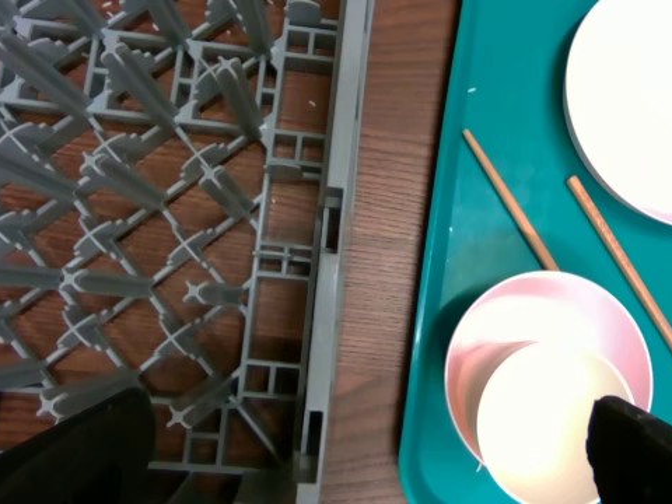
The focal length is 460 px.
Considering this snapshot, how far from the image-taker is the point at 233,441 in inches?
10.72

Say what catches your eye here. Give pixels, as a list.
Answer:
- pink bowl (539, 336)

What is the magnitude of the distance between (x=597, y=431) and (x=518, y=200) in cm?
23.6

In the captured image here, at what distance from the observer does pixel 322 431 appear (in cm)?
18.8

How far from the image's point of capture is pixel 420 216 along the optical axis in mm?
302

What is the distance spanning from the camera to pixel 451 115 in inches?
11.72

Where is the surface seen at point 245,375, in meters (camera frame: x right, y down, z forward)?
(-0.052, 0.073, 0.271)

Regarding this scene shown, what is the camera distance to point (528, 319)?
26.8 centimetres

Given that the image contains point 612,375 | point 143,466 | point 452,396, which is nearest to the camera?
point 143,466

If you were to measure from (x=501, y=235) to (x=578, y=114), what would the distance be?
99mm

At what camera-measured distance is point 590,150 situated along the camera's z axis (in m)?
0.295

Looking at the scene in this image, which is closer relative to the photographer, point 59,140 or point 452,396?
point 452,396

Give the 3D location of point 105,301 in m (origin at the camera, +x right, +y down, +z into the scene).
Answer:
(-0.139, 0.030, 0.287)

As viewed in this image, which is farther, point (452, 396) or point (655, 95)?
point (655, 95)

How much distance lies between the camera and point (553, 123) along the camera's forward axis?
1.013 ft

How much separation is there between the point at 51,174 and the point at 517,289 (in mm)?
267

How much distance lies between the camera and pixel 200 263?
0.912ft

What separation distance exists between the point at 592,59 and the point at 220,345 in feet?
1.038
